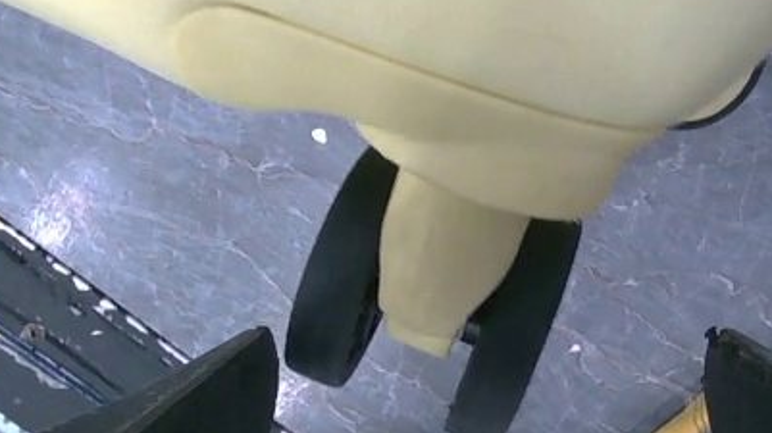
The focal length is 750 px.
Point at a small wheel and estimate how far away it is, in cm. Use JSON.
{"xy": [507, 330], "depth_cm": 13.9}
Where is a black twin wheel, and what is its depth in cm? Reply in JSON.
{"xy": [335, 314], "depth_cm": 13.7}
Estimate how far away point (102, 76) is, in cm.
33.6
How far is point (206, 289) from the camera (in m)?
0.380
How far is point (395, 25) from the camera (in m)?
0.095
